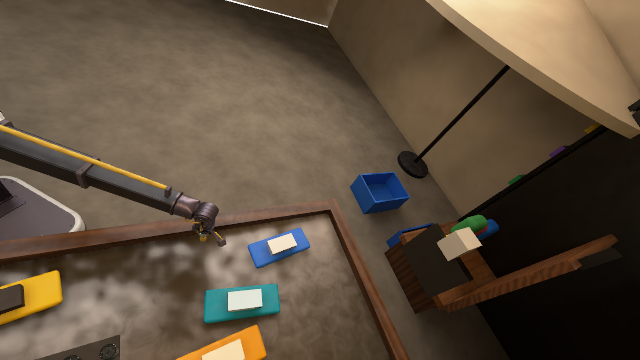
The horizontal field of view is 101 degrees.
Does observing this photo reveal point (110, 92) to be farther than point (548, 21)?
Yes

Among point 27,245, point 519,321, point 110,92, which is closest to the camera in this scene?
point 27,245

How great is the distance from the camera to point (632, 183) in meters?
1.592

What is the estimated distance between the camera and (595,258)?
1.275 m

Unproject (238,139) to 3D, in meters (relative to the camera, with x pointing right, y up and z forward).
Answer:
(-0.802, 0.398, 2.597)

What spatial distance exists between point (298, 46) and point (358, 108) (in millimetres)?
1557

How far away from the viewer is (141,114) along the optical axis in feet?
7.675

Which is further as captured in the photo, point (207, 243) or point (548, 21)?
point (548, 21)

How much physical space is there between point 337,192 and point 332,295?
1.583 m

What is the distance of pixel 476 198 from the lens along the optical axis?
3035 mm

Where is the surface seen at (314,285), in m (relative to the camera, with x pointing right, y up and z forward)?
(-0.024, -0.452, 1.131)

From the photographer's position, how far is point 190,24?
352.5cm

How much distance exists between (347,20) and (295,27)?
3.123ft

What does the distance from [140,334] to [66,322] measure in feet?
0.663

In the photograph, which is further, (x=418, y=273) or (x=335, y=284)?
(x=418, y=273)

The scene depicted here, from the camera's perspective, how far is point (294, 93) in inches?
136.43

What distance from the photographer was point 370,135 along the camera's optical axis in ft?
11.629

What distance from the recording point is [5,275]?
789mm

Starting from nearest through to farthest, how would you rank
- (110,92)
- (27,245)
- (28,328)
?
1. (28,328)
2. (27,245)
3. (110,92)

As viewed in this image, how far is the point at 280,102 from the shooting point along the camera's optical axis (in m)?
3.229

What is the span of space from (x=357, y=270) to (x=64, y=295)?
1.038 m

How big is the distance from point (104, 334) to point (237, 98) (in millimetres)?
2591

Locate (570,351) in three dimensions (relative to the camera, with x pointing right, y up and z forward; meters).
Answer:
(1.801, -1.233, 1.898)
